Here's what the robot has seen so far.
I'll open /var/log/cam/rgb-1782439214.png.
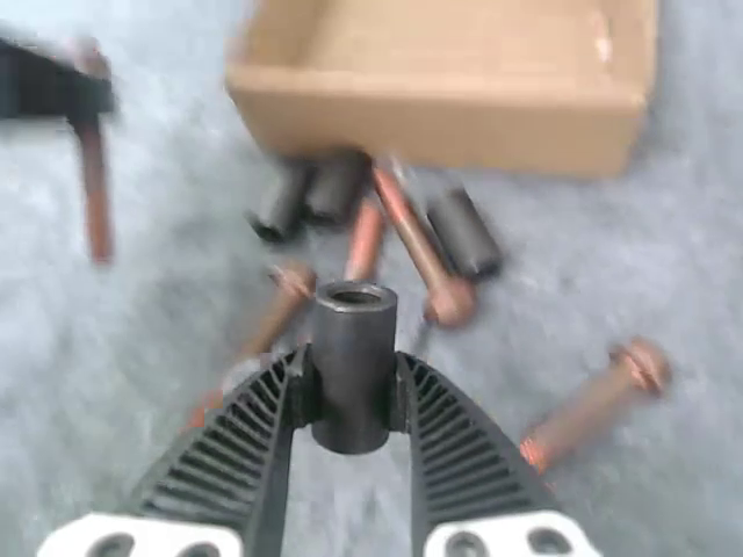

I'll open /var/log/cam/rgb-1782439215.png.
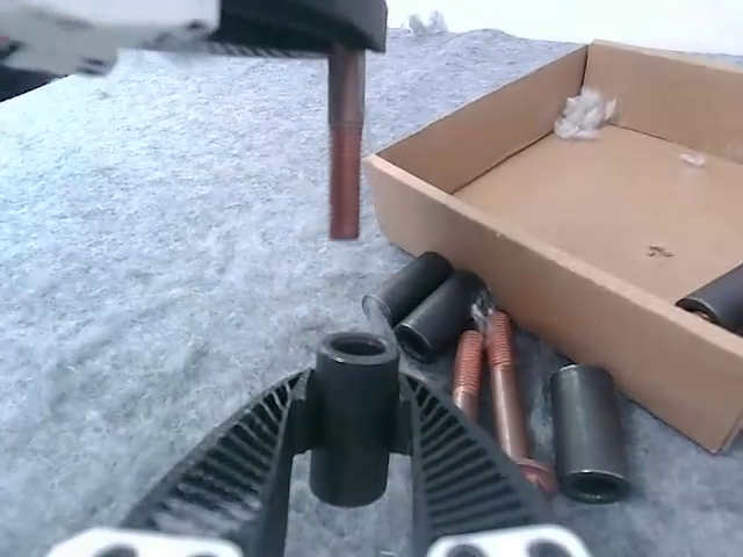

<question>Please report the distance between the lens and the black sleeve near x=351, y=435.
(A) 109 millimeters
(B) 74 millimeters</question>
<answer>(A) 109 millimeters</answer>
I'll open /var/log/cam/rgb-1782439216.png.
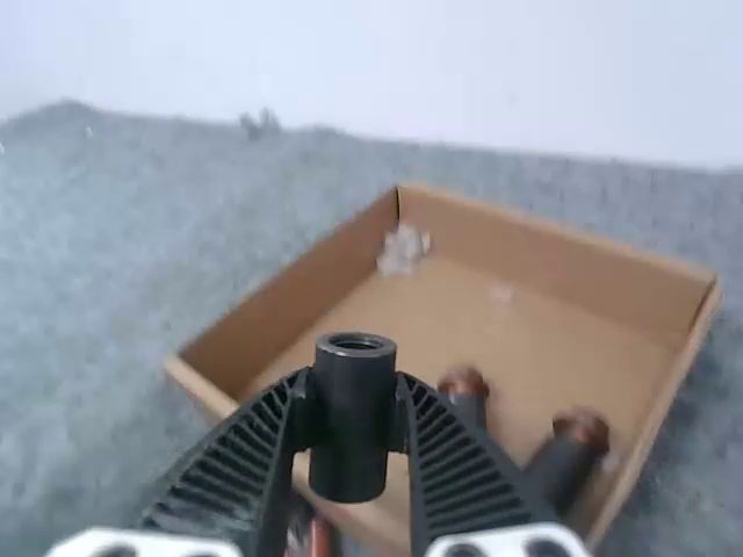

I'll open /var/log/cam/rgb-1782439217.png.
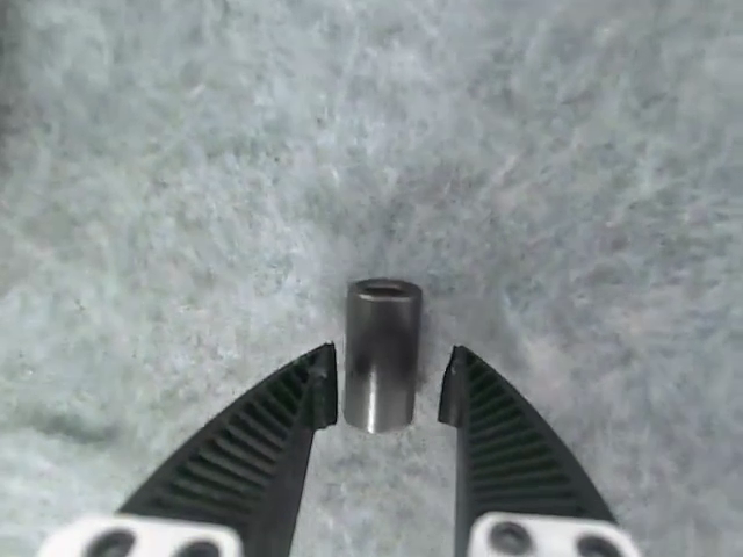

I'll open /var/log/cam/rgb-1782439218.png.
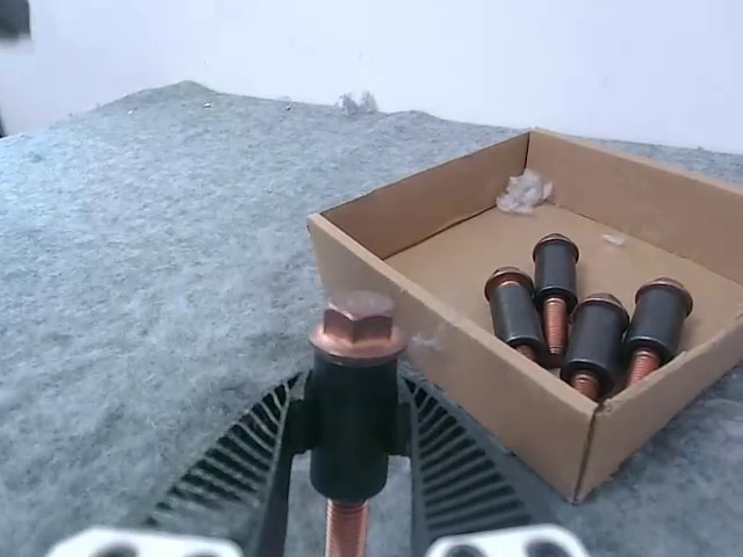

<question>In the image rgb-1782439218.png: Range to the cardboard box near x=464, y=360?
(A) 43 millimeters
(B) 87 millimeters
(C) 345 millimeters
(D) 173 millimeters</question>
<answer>(D) 173 millimeters</answer>
